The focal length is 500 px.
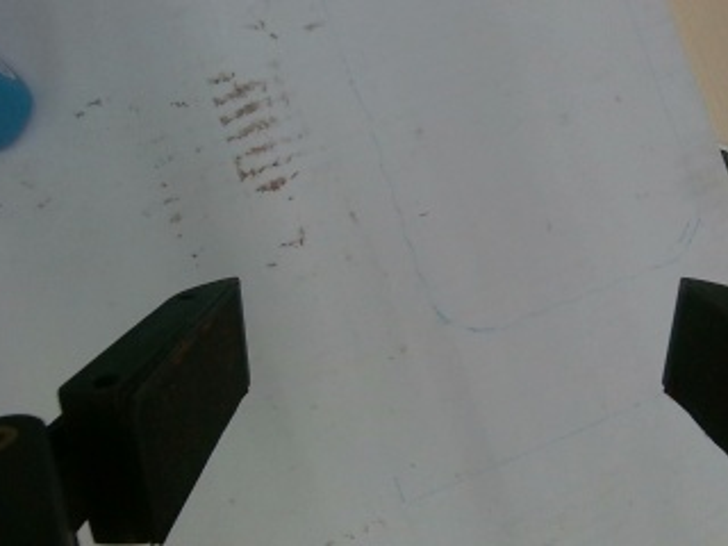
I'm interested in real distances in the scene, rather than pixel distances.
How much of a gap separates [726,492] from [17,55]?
18.60 inches

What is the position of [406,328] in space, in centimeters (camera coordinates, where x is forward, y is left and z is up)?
(27.7, -2.4, -3.1)

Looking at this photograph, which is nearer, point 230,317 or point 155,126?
point 230,317

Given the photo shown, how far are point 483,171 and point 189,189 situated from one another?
6.45 inches

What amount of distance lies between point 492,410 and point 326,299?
0.114 meters

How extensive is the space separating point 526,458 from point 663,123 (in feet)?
0.718

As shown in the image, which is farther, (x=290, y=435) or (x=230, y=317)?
(x=290, y=435)

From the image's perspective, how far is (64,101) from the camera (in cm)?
27.7

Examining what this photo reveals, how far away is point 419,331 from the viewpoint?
277 millimetres

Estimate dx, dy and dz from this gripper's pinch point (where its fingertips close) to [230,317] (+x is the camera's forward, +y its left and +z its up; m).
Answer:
(-0.024, 0.042, 0.001)

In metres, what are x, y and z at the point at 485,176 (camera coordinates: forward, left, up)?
(0.282, -0.071, 0.056)

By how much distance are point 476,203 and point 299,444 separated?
0.167 metres

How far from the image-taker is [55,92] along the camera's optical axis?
0.277 meters

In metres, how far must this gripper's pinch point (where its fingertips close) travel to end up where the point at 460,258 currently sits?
0.173

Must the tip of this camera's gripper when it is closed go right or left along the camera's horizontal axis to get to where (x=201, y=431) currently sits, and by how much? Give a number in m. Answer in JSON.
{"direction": "left", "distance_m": 0.043}

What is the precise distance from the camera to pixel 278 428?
27.2 centimetres

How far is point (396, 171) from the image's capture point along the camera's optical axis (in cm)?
28.1

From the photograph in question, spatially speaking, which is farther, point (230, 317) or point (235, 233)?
point (235, 233)

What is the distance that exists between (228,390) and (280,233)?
0.646 feet

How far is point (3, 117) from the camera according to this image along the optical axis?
0.832 feet

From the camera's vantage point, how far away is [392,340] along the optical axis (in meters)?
0.276

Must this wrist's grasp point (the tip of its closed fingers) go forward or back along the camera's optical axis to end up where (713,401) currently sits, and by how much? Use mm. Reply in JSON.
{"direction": "back", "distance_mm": 32}

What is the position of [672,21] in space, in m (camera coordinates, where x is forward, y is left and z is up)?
(0.290, -0.192, 0.157)

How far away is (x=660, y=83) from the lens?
0.289 meters

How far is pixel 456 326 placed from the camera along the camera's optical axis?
27.8cm
